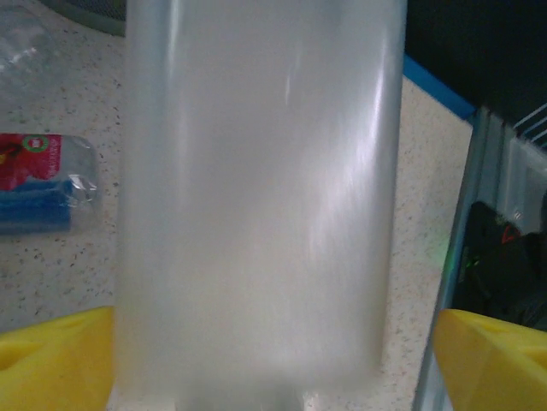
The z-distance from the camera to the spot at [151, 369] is 7.5cm.
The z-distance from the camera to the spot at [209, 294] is 7.4cm.
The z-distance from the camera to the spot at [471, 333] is 7.7cm.
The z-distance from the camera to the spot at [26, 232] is 20.8cm.
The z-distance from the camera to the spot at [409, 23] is 49.5cm.
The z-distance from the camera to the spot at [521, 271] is 29.1cm.
